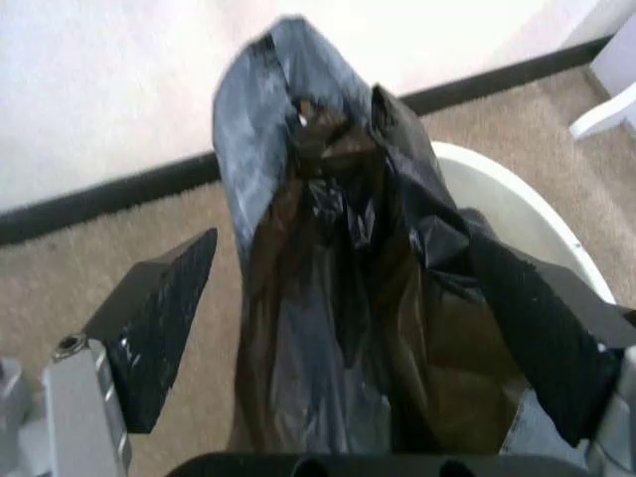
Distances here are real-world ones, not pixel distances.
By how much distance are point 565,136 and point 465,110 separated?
23.2cm

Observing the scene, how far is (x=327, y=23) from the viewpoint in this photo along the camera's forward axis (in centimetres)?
41.9

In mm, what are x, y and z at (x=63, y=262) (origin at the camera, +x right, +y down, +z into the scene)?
(-360, 22, 447)

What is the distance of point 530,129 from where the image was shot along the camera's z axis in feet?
2.260

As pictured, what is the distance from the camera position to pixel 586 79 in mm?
769

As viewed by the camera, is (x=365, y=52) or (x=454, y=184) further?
(x=365, y=52)

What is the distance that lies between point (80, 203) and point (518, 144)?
0.794 metres

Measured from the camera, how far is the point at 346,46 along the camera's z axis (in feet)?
1.500

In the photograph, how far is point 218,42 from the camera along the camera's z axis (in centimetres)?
37.3

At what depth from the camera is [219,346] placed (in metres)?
0.451

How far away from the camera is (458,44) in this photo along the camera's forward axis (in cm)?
56.1

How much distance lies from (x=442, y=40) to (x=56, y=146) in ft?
1.876

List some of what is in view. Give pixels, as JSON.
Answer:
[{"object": "bag", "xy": [349, 298]}]

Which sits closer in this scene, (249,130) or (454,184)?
(249,130)

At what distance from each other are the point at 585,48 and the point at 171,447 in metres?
1.039

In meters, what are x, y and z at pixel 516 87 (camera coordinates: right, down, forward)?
(0.449, -0.263, 0.725)

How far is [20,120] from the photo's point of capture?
1.112 ft

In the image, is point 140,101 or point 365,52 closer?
point 140,101
